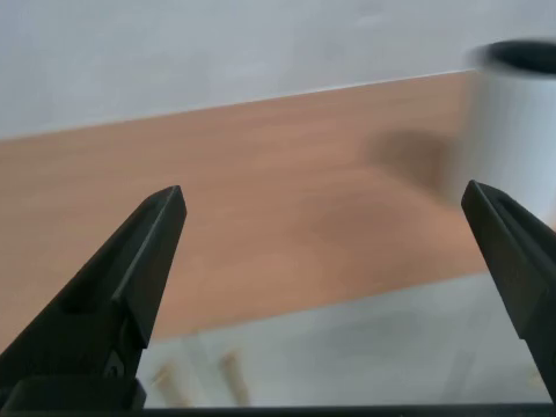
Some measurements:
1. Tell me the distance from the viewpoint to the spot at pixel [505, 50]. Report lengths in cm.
44.2 cm
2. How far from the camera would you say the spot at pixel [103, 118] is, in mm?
882 mm
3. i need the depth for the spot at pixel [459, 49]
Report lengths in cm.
93.0 cm
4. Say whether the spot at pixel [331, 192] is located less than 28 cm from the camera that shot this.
no
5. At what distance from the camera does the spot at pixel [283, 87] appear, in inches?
35.9 in
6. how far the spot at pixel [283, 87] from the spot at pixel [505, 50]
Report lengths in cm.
54.6 cm
